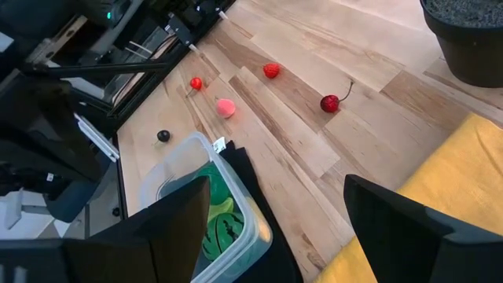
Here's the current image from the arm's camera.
Suppose the gripper picks items starting from the bottom of the frame and working up. Which of the white tag at <218, 141> or the red strawberry at <271, 67> does it pick first?
the white tag
Swiping the white tag at <218, 141> away from the gripper: left or right, from the camera's view?
left
